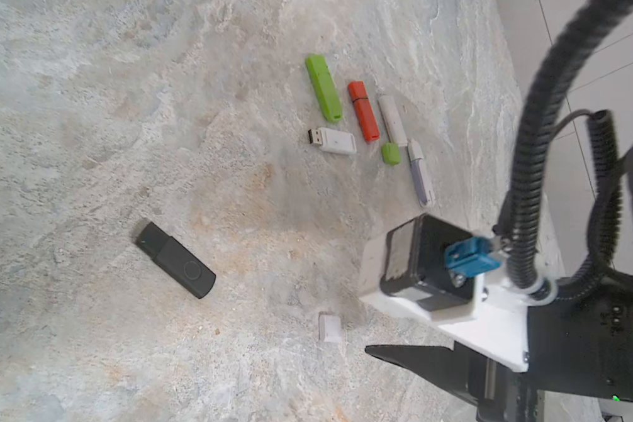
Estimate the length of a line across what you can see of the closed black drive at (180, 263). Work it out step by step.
Real size ≈ 5.3 cm
Edge pixels: (140, 230), (211, 289)
Size in pixels = sqrt((211 - 140)^2 + (289 - 230)^2) = 92 px
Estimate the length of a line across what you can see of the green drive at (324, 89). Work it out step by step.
Real size ≈ 6.0 cm
Edge pixels: (313, 54), (336, 123)
Size in pixels = sqrt((336 - 313)^2 + (123 - 54)^2) = 73 px
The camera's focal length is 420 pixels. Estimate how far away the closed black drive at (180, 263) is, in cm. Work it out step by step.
Depth = focal length * real size / size in pixels = 420 * 5.3 / 92 = 24.2 cm
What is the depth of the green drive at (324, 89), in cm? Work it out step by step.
Depth = focal length * real size / size in pixels = 420 * 6.0 / 73 = 34.5 cm
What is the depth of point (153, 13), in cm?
28.3
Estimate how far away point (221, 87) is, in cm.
30.6
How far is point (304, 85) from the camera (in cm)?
36.1
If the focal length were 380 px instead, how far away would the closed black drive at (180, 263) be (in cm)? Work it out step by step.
Depth = focal length * real size / size in pixels = 380 * 5.3 / 92 = 21.9 cm
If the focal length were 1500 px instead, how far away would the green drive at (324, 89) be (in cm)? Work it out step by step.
Depth = focal length * real size / size in pixels = 1500 * 6.0 / 73 = 123.3 cm
